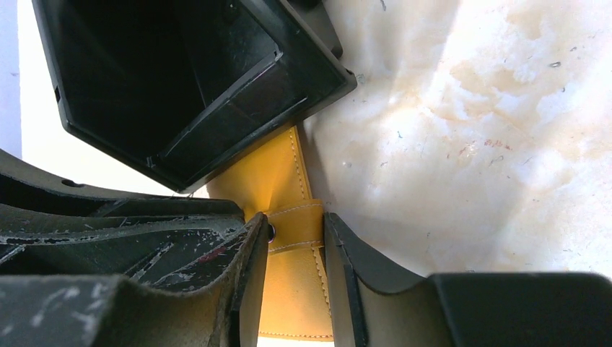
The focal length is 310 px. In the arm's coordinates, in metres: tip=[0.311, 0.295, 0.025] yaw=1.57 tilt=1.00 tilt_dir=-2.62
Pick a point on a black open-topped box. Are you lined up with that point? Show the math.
Black open-topped box: at (188, 76)
Where the gripper would land if lowered vertically: (297, 218)
Offset right in the picture ~ -0.090 m
Offset up in the picture ~ 0.081 m
Picture right, in the arm's axes = (cos(yaw), sin(yaw)) = (cos(1.57), sin(1.57)) = (0.001, 1.000)
Picture up, in the arm's axes = (-sin(yaw), cos(yaw)) = (-1.000, 0.001)
Move = offset right * picture right + offset up * picture up = -0.090 * (0.001, 1.000) + 0.081 * (-1.000, 0.001) = (-0.081, -0.090) m
Target = tip + move = (0.311, 0.295) + (-0.081, -0.090) = (0.230, 0.205) m
Distance to move = sqrt((-0.081)**2 + (-0.090)**2) = 0.121 m
Lined up (within 0.02 m)? 0.121 >= 0.02, so no
